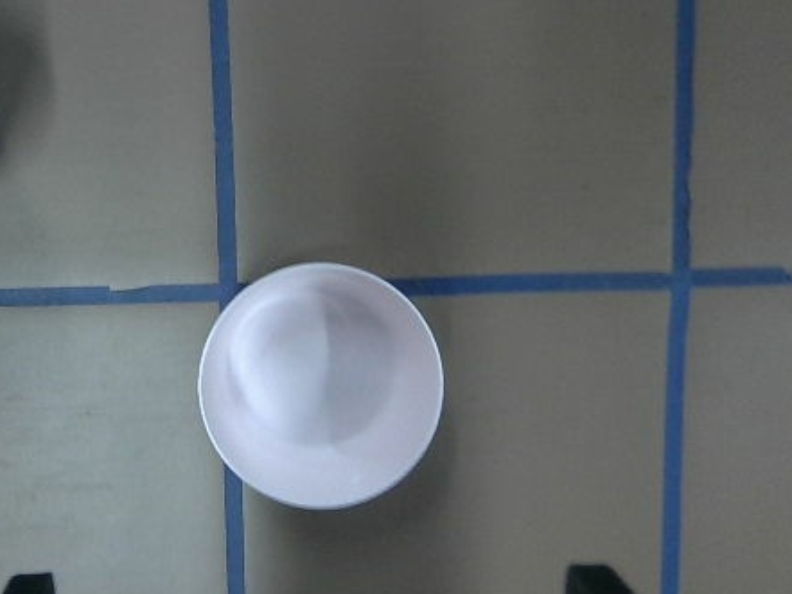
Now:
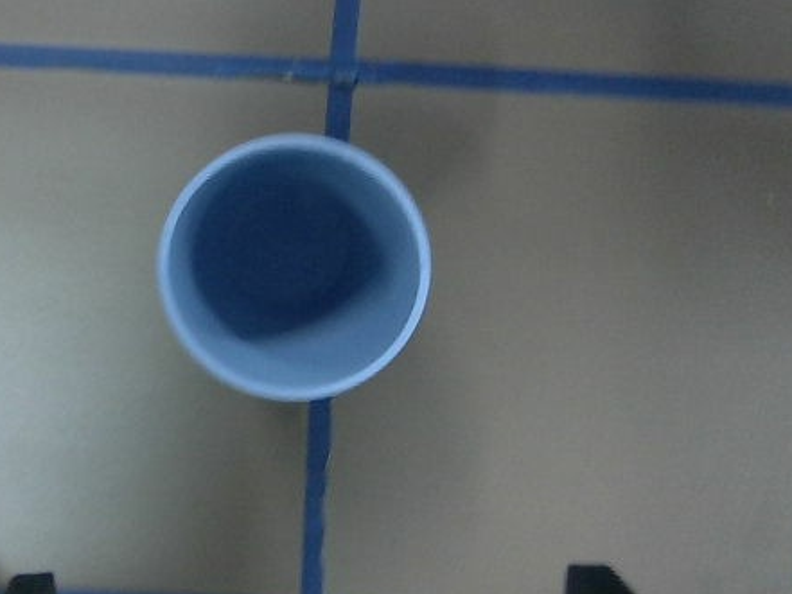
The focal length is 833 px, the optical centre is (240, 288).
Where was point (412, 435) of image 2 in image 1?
[761, 117]
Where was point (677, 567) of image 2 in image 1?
out of view
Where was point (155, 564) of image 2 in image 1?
[550, 247]
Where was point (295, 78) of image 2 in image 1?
out of view
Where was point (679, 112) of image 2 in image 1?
out of view
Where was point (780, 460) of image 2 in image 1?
out of view
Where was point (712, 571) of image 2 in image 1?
out of view
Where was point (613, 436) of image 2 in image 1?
out of view
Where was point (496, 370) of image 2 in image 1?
out of view
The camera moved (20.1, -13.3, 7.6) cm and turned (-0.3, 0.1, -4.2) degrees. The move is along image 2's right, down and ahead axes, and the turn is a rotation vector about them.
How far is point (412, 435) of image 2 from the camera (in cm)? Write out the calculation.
Same point in image 1: (761, 117)
Lens distortion: small
Without the rotation = (761, 117) rotated by (0.3, -0.1, 4.2) degrees = (771, 151)
Disparity in x = 771 - 412 = 359 px
Pixels from centre = 771 - 240 = 531 px
Depth = (focal length · move right - pixels from centre · move ahead) / disparity = (833 · 20.1 - 531 · 7.6) / 359 = (16743.3 - 4035.6) / 359 = 12707.7 / 359 = 35.4 cm
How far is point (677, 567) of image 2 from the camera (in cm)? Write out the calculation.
Same point in image 1: out of view, so can't triangulate
Depth by eye ≈ 35.8 cm
